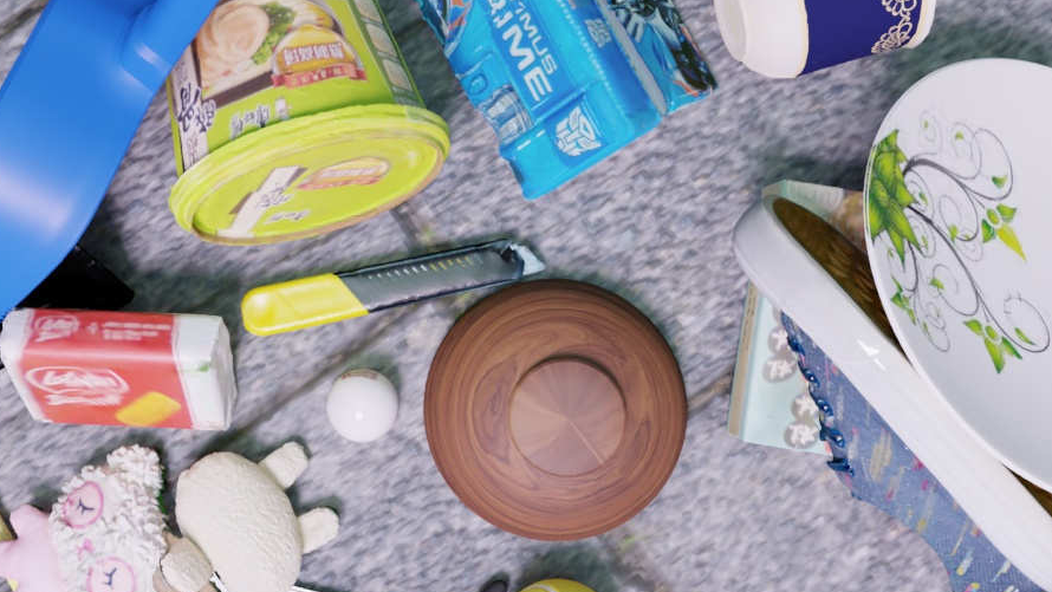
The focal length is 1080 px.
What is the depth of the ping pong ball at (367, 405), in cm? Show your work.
Endpoints: (362, 368), (362, 443)
True size ≈ 4.1 cm
Size in the image = 443 - 368 = 75 px
Depth = focal length × true size / size in the image = 1080 × 4.1 / 75 = 59.0 cm
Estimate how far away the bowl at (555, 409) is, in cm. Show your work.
Endpoints: (424, 409), (688, 409)
True size ≈ 14.1 cm
Size in the image = 688 - 424 = 264 px
Depth = focal length × true size / size in the image = 1080 × 14.1 / 264 = 57.7 cm
